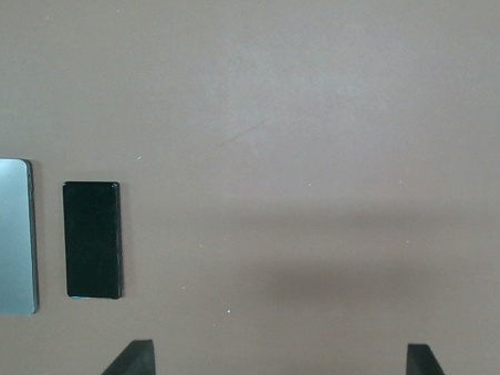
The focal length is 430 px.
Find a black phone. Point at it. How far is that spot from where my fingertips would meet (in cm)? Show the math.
Where the fingertips would meet: at (285, 353), depth ≈ 16.4 cm
Black phone: at (91, 201), depth ≈ 55.3 cm
Ahead = object depth - fingertip depth = 55.3 - 16.4 = 38.9 cm
Right of the fingertips ≈ -27.8 cm
Down from the fingertips ≈ -5.4 cm
Straight-line distance = sqrt(ahead^2 + right^2 + down^2) = sqrt(38.9^2 + (-27.8)^2 + (-5.4)^2) = 48.1 cm
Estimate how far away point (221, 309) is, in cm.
57.9
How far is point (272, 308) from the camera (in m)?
0.577
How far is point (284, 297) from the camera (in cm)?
57.5
